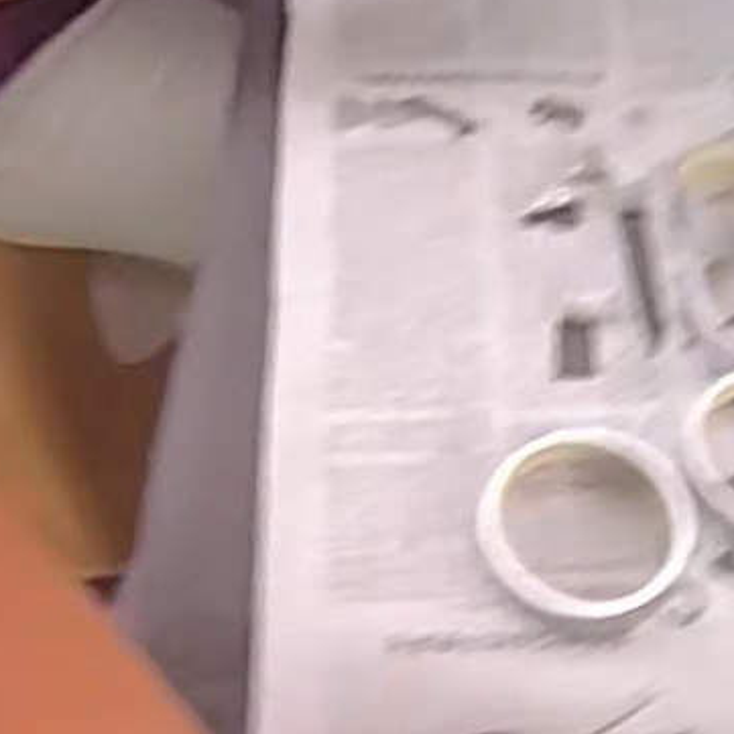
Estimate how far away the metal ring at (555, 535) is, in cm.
44.9
